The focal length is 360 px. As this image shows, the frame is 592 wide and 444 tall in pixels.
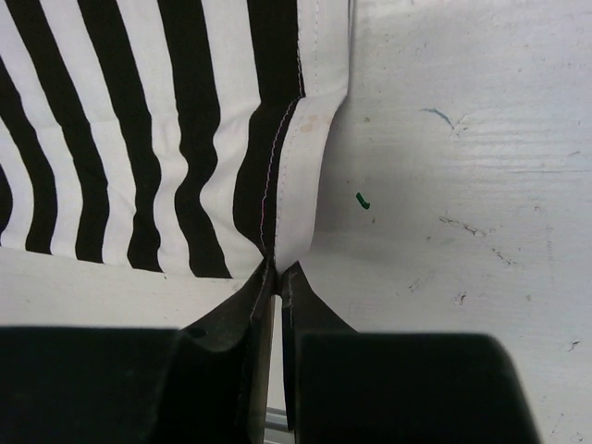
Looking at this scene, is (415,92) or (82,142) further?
(82,142)

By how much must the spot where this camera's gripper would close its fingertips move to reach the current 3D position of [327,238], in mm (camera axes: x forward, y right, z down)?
(21, 21, -12)

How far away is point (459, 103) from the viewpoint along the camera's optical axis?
12.8 cm

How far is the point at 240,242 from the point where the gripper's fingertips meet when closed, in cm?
3.5

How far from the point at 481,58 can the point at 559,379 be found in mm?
151

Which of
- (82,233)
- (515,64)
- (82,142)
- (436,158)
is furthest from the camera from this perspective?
(82,233)

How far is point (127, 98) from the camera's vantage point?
0.551 feet

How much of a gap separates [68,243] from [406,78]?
216 millimetres

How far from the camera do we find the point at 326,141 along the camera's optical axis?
136 millimetres

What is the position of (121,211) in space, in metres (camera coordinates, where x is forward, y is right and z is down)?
(0.200, -0.097, -0.009)

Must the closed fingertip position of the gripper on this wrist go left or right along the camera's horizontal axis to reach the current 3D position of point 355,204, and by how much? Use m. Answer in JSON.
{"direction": "right", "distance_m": 0.032}

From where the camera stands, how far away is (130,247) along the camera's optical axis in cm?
21.0

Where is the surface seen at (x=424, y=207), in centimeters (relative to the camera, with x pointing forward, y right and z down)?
(15.0, 5.3, -0.8)

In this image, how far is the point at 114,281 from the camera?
0.23 meters

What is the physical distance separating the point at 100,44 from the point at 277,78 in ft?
0.28

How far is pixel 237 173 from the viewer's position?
0.523ft

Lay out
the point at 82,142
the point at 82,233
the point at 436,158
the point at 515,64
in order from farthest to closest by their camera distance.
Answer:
the point at 82,233 → the point at 82,142 → the point at 436,158 → the point at 515,64

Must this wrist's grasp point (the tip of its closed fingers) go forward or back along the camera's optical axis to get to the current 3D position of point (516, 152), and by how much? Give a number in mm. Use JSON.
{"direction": "back", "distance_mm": 19}

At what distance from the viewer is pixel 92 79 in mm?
168

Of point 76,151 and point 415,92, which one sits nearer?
point 415,92

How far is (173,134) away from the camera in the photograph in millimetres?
168

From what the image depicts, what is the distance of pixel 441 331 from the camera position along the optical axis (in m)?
0.18

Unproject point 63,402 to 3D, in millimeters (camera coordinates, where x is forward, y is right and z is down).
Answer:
(29, -19, 14)

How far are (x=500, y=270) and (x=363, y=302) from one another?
6.4 cm

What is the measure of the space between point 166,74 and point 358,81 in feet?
0.27
